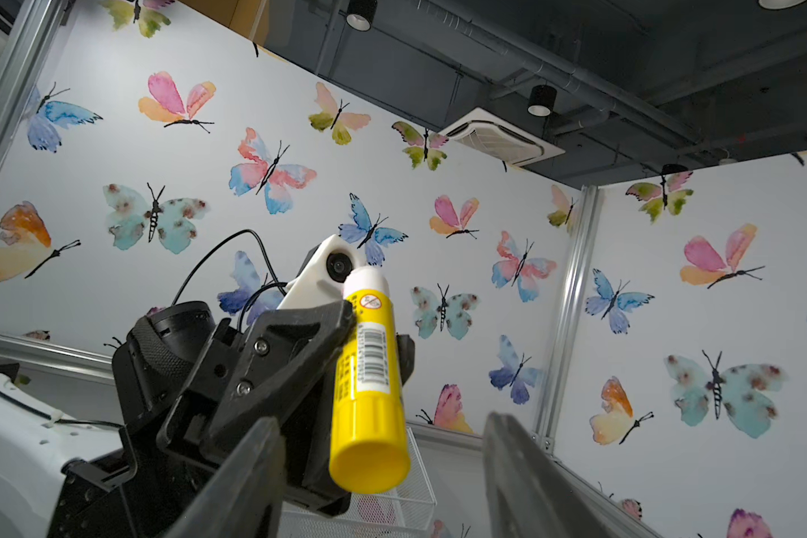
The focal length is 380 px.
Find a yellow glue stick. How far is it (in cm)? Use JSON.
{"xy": [370, 461], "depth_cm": 11.5}
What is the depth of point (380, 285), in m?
0.184
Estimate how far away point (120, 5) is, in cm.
60.2
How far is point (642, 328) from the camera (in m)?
0.671
